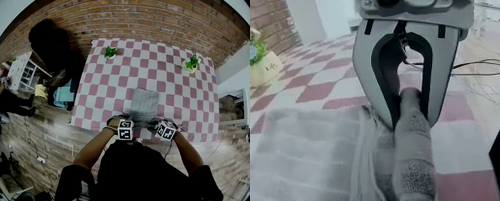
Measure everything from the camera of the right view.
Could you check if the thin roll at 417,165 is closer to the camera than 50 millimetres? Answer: no
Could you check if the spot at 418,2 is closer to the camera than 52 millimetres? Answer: no
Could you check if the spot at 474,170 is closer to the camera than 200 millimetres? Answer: yes
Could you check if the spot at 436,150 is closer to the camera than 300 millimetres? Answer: yes
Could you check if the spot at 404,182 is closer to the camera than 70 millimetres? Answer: no
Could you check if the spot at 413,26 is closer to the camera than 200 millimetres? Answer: yes
